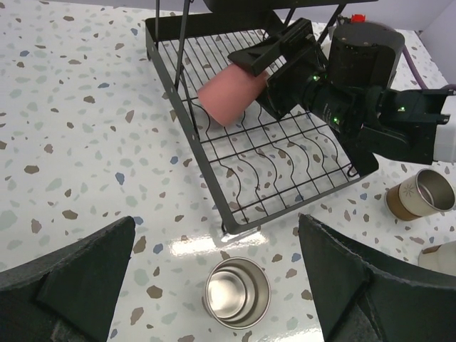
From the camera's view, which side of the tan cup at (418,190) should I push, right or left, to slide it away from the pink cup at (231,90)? left
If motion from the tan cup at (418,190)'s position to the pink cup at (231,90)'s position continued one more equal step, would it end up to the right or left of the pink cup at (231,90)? left
